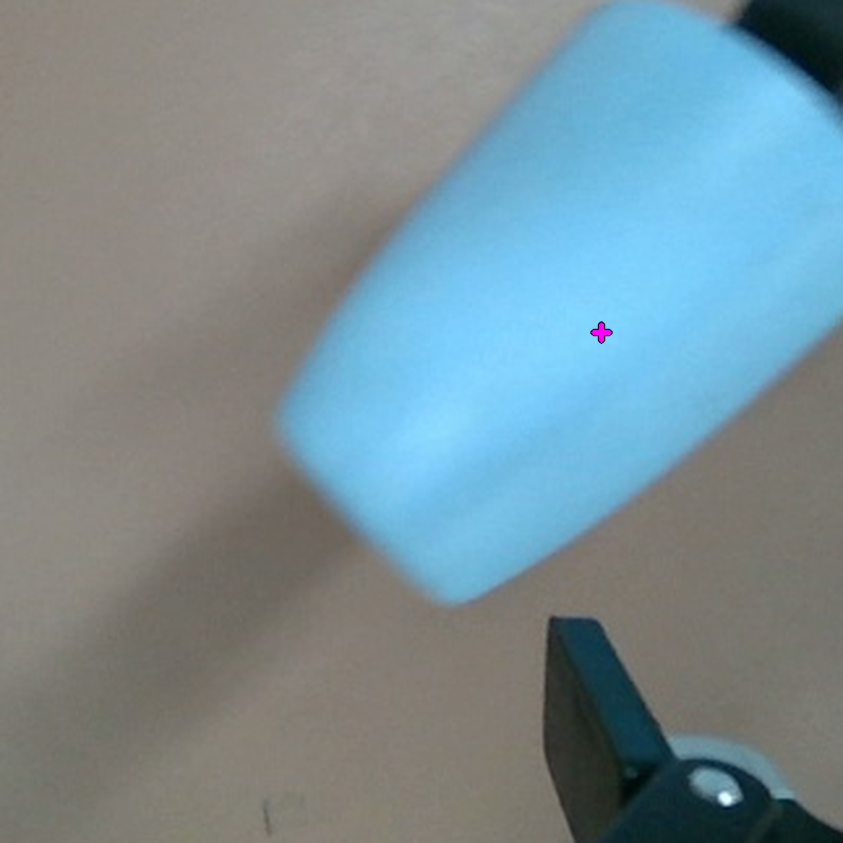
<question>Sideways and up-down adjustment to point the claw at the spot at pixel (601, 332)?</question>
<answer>right 77 millimetres / up 47 millimetres</answer>
